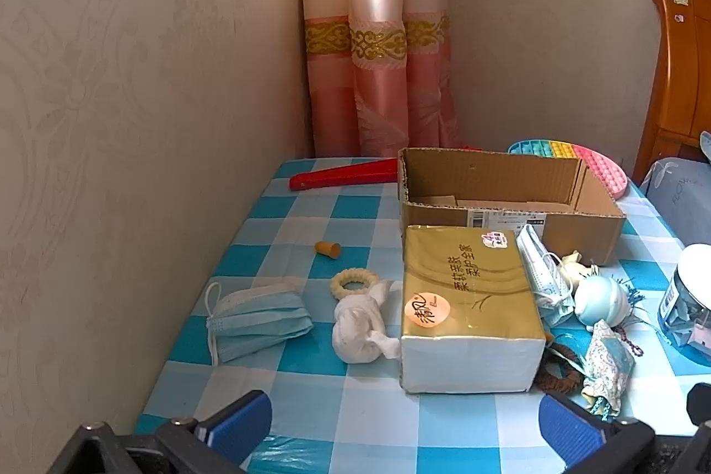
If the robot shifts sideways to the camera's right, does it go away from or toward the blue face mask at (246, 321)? Away from
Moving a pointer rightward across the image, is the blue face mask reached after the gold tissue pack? No
